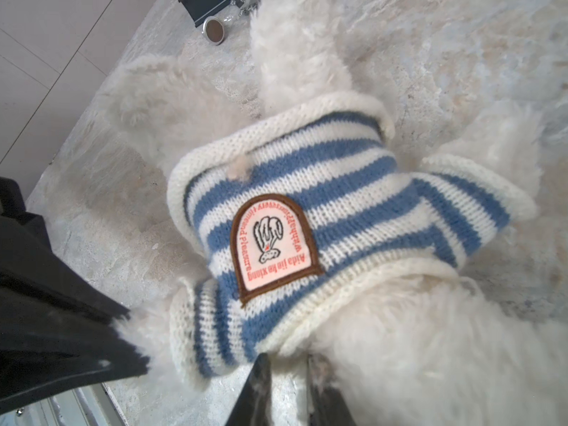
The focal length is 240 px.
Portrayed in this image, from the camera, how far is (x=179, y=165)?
0.354 ft

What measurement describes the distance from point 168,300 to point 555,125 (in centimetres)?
23.6

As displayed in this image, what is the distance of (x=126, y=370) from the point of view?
0.092m

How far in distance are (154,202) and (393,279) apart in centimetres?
29.3

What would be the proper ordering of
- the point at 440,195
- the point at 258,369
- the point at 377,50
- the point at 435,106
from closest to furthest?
the point at 258,369 → the point at 440,195 → the point at 435,106 → the point at 377,50

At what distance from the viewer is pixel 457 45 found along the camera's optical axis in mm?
199

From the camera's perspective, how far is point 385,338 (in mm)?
73

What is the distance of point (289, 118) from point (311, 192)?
31 millimetres

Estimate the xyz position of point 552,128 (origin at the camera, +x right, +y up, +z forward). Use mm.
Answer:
(164, 48, 151)

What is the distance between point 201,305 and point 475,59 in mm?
246

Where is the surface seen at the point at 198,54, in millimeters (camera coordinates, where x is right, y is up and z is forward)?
(-131, 223, 381)

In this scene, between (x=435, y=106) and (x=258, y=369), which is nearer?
(x=258, y=369)

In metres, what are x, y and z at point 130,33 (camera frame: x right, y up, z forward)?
(-0.360, 0.391, 0.591)

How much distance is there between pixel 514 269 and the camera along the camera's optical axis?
132mm

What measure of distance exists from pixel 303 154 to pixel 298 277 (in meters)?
0.046

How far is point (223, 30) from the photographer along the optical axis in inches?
13.95

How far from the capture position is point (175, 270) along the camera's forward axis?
0.240m

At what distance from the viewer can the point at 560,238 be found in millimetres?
129

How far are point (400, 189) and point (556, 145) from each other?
13.0 cm

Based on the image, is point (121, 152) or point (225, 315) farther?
point (121, 152)

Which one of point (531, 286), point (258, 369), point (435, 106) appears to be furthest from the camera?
point (435, 106)

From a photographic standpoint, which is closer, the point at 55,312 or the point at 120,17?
the point at 55,312

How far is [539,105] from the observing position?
0.158 metres
